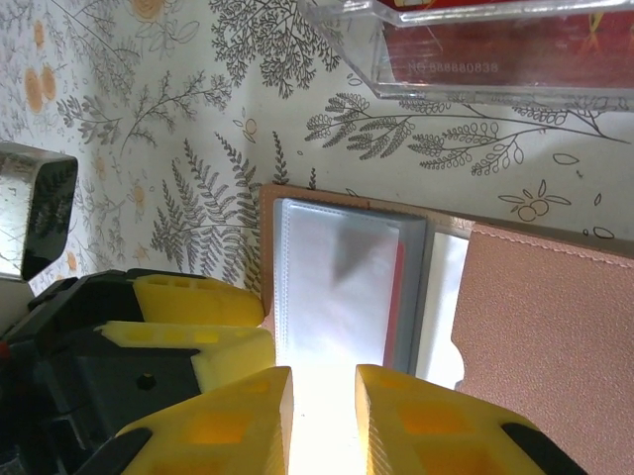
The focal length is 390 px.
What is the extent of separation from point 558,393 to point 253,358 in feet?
0.34

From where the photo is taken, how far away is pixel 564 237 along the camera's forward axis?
116 millimetres

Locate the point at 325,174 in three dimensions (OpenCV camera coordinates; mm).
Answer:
(2, -27, 166)

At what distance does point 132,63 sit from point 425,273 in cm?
22.7

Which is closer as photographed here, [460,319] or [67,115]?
[460,319]

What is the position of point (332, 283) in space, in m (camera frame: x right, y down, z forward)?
(0.005, 0.019, 0.157)

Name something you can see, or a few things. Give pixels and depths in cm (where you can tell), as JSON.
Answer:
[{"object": "card", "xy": [399, 287], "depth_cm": 13.8}, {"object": "clear box", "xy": [357, 49]}]

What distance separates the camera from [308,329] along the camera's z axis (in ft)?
0.56

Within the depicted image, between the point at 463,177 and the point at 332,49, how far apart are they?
0.07 m

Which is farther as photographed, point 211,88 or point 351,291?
point 211,88

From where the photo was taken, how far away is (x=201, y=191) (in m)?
0.22

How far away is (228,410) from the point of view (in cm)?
7.0

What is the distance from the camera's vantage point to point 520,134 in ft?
0.39

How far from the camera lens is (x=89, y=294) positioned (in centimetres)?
17.6

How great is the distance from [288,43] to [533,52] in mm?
103

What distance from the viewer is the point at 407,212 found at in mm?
144

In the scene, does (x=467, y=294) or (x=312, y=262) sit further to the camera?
(x=312, y=262)

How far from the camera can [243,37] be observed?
18.0 centimetres
